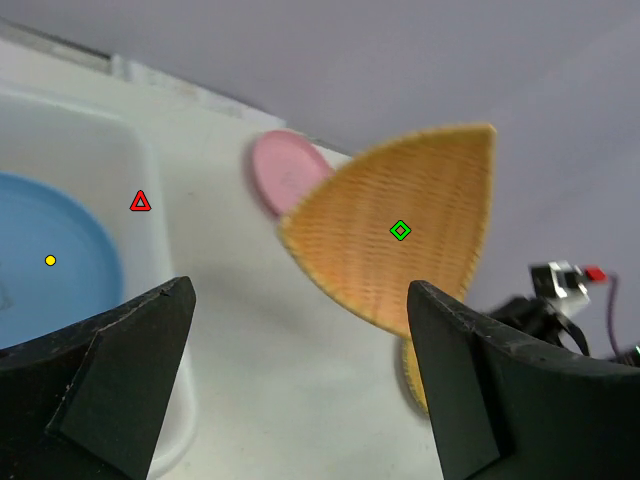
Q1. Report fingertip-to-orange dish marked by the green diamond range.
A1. 9.5 in

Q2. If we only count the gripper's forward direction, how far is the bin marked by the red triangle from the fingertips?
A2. 7.0 in

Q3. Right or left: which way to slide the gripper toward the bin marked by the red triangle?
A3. Left

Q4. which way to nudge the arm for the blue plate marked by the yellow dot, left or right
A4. Left

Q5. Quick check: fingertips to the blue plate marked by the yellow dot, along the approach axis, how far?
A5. 5.0 in

